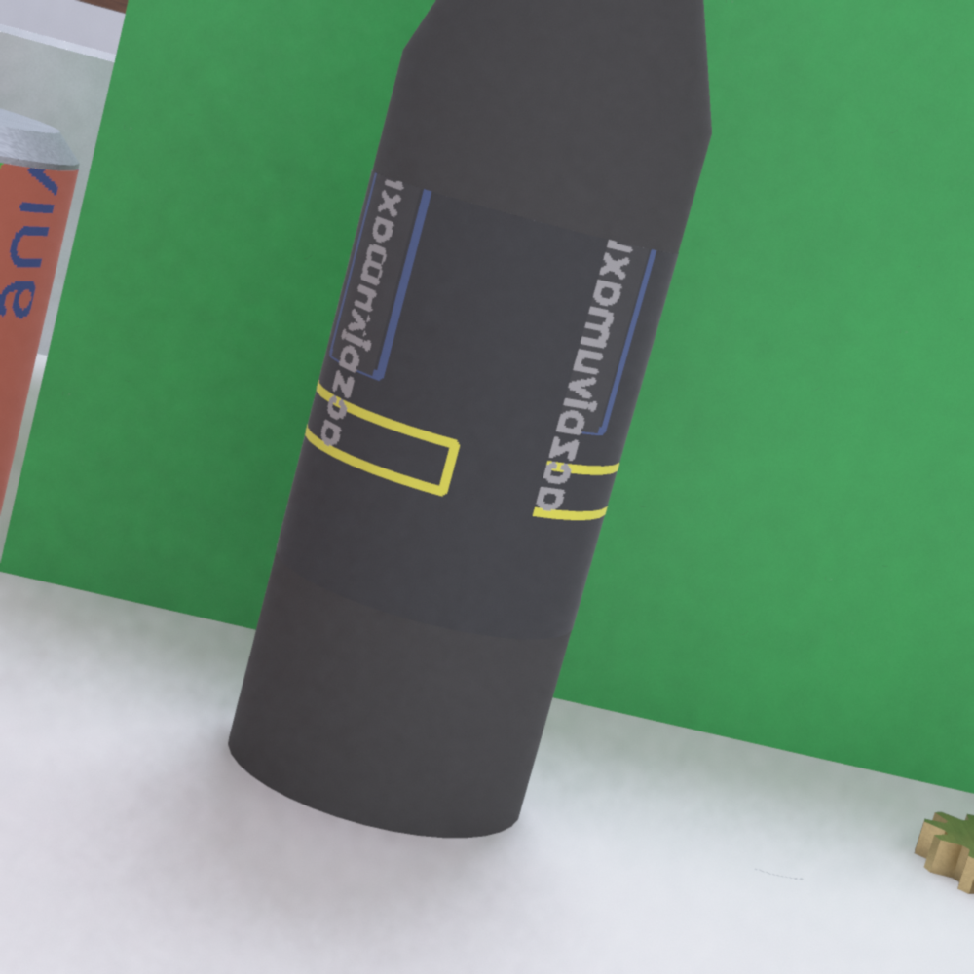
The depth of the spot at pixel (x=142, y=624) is 45.4 cm.
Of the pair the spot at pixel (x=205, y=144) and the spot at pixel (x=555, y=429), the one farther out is the spot at pixel (x=205, y=144).
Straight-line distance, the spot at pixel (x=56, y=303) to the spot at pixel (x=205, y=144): 33.1 cm.
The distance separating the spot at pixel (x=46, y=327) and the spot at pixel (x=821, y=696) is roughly 38.9 cm.
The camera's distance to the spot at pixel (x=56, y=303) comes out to 76.4 cm.
